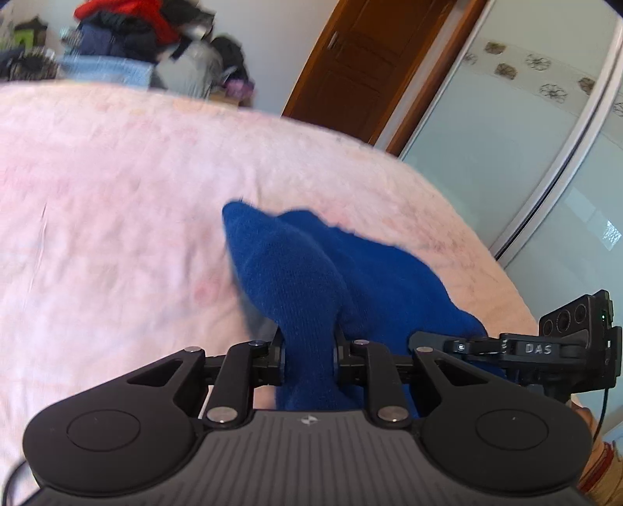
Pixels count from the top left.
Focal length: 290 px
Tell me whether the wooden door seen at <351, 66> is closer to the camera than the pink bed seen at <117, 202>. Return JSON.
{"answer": false}
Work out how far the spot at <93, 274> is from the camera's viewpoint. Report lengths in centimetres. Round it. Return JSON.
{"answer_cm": 17}
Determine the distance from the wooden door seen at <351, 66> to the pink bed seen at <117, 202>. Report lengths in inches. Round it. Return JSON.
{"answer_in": 92}
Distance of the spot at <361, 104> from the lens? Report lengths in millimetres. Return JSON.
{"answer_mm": 2198}
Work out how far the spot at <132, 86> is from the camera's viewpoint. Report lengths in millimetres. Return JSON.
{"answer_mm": 581}
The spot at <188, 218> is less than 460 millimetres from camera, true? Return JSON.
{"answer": true}
